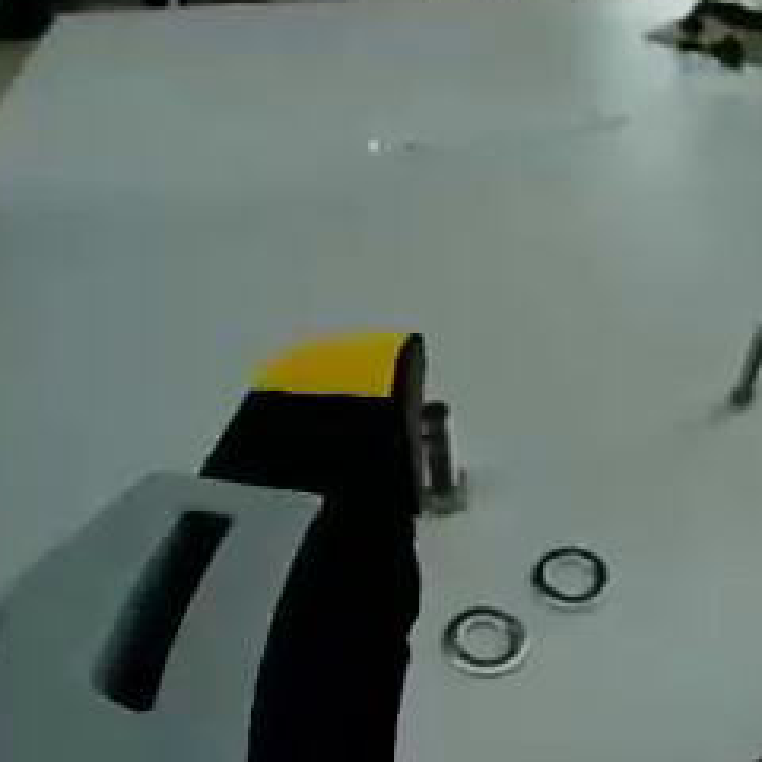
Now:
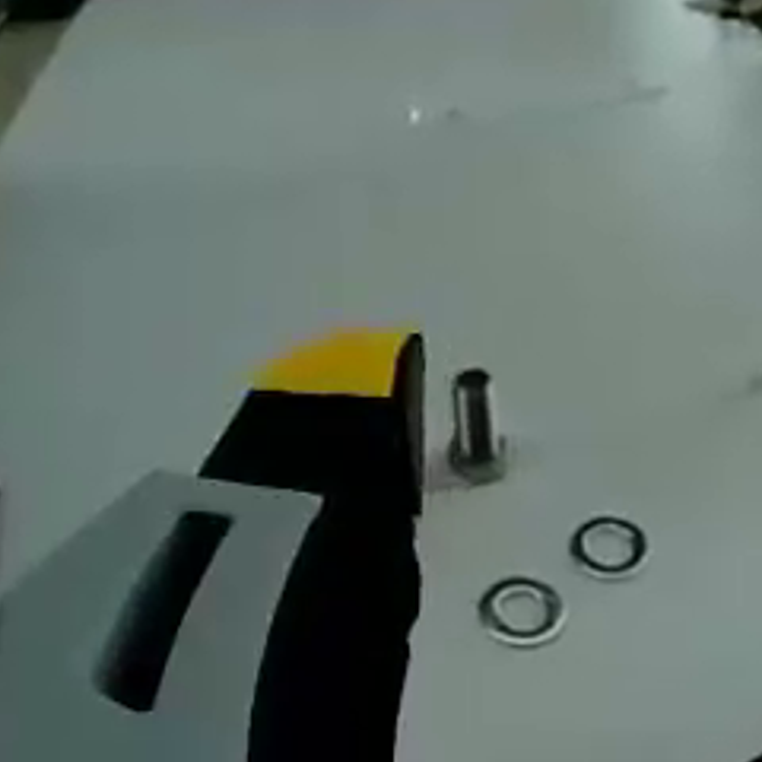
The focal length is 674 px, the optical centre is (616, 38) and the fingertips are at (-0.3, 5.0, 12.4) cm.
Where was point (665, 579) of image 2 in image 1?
[628, 608]
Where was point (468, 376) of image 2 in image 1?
[429, 408]
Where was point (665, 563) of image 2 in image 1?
[626, 593]
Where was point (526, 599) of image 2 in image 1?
[489, 628]
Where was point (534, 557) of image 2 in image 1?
[497, 587]
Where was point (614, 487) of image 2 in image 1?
[577, 517]
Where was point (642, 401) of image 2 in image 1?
[604, 431]
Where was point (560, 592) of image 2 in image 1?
[522, 621]
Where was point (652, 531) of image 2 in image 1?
[614, 561]
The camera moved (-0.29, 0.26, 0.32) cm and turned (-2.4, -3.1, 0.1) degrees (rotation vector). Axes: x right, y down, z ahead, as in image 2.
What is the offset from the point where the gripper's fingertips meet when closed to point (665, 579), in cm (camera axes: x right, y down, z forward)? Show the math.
In image 1: (628, 608)
Lens distortion: too large to triangulate
Depth ~ 22.8 cm
Right of the camera ~ 2.2 cm
Down from the camera ~ 24.1 cm
From the fingertips = (right, down, depth) - fingertips = (2.2, 24.1, 22.8) - (-0.3, 5.0, 12.4) = (2.5, 19.1, 10.4) cm
Would closing now pinch that exact spot? no
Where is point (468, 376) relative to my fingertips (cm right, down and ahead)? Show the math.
In image 1: (429, 408)
Lens distortion: too large to triangulate
Depth ~ 26.7 cm
Right of the camera ~ -6.6 cm
Down from the camera ~ 15.0 cm
From the fingertips = (right, down, depth) - fingertips = (-6.6, 15.0, 26.7) - (-0.3, 5.0, 12.4) = (-6.3, 10.0, 14.3) cm
Would closing now pinch that exact spot? no
